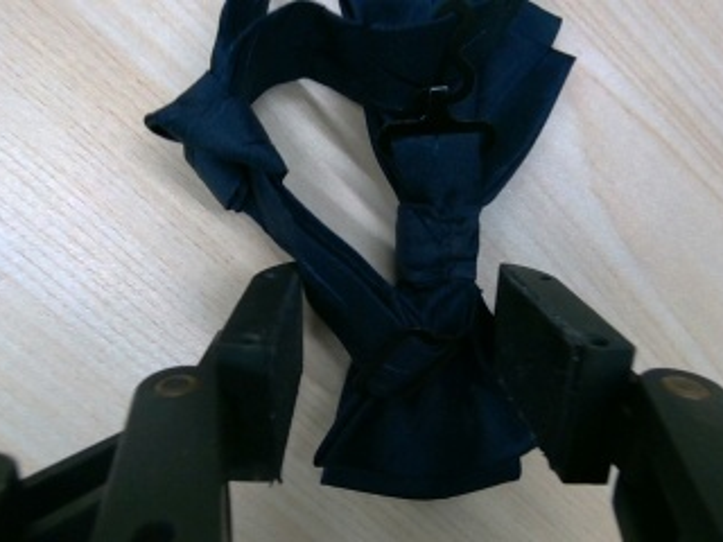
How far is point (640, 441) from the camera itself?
0.206 feet

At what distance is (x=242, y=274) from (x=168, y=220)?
0.067 ft

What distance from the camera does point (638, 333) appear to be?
130 mm

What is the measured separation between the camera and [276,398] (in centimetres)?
7.0

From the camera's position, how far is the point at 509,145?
0.098m

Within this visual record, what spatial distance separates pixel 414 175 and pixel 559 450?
0.052 meters

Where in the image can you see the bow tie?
(421, 281)

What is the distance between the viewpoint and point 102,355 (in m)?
0.111

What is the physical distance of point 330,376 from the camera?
100mm

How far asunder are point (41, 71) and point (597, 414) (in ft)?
0.406

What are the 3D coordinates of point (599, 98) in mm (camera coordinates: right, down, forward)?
(59, -43, 122)

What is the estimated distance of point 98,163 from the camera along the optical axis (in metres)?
0.107

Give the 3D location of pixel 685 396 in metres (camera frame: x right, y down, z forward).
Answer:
(0.041, 0.016, 0.063)

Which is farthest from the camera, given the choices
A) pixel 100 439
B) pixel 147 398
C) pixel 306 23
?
pixel 100 439

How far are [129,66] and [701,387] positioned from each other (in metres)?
0.119

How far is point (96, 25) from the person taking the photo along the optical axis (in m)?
0.104

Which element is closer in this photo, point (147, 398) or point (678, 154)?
point (147, 398)
